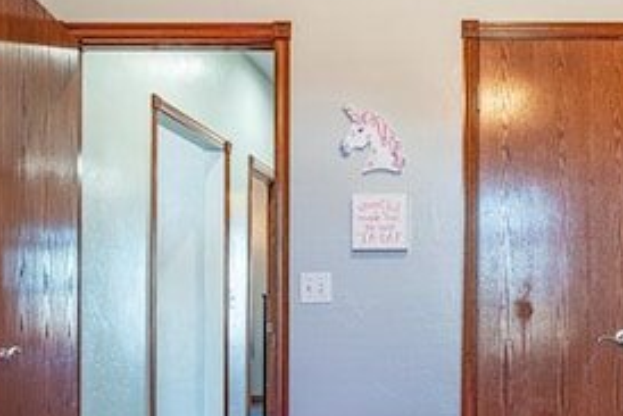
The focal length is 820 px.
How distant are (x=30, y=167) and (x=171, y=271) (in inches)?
93.6

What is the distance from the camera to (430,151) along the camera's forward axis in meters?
2.93

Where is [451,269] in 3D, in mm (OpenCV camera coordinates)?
(496, 217, 2872)

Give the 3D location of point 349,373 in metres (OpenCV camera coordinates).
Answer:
(0.13, 0.59, 2.89)

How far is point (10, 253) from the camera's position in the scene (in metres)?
2.45

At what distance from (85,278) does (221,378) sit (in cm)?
158

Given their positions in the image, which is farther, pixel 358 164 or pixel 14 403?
pixel 358 164

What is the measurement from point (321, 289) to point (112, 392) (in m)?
1.21

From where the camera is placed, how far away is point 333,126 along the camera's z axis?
299 centimetres

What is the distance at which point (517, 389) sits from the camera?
9.19 ft

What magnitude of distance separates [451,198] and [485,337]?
1.66 feet

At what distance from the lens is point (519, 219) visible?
2863 mm

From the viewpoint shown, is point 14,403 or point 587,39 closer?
point 14,403

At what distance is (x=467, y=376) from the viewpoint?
9.25 ft

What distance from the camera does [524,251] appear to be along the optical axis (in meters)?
2.85

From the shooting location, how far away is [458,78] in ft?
9.65

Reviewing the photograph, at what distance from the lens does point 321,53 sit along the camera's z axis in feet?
9.93

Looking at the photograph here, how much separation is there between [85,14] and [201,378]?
234 centimetres

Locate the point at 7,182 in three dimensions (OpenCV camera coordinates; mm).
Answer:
(-825, -57, 2465)

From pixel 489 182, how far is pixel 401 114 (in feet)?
1.30
